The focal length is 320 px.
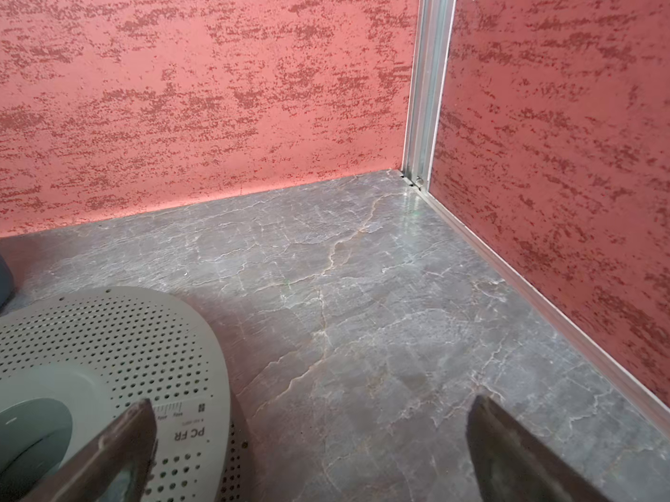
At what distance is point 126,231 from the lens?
1.235 feet

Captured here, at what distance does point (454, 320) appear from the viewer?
273mm

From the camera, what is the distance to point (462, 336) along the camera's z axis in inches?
10.23

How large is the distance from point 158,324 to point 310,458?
118mm

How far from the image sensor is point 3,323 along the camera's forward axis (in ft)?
0.601

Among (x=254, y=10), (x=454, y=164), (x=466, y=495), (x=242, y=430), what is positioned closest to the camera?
(x=466, y=495)

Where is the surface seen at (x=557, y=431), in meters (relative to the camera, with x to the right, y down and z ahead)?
(0.132, 0.101, 0.209)

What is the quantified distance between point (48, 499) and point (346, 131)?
468 millimetres

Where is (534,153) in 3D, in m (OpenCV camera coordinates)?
(0.196, -0.092, 0.334)

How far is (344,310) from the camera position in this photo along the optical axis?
0.281m

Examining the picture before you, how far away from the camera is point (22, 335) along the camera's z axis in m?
0.178

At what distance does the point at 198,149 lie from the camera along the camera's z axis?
417 mm

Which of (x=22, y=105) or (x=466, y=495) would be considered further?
(x=22, y=105)

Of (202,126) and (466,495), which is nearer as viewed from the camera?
(466,495)

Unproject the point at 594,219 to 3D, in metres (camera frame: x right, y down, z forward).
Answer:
(0.219, -0.026, 0.294)

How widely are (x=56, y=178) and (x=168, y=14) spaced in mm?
245

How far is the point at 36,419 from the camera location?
152 mm

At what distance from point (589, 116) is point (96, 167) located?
0.533 meters

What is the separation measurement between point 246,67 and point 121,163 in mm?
203

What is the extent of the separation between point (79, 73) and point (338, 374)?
1.342 ft

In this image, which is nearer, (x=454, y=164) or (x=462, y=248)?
(x=462, y=248)

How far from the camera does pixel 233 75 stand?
15.00 inches

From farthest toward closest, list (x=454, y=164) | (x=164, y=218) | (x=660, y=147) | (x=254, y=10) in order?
(x=454, y=164) → (x=164, y=218) → (x=254, y=10) → (x=660, y=147)
